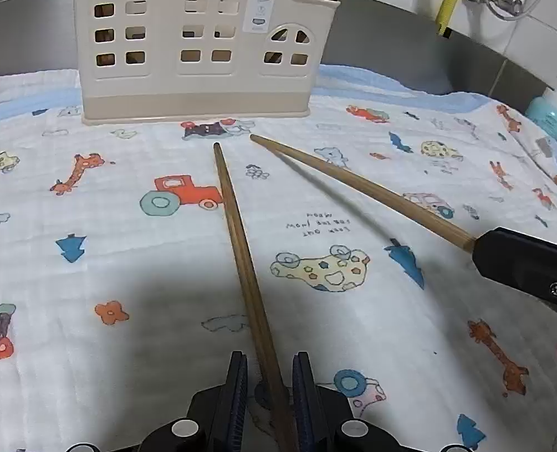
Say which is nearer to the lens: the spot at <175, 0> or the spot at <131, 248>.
the spot at <131, 248>
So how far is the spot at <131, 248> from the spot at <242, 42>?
167 mm
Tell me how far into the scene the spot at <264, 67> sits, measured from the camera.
244 mm
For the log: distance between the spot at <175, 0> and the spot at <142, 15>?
24 mm
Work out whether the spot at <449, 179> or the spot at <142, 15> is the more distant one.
the spot at <449, 179>
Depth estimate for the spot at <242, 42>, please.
223 mm
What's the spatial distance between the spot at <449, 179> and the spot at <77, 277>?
278 mm
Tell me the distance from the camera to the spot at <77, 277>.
136 mm
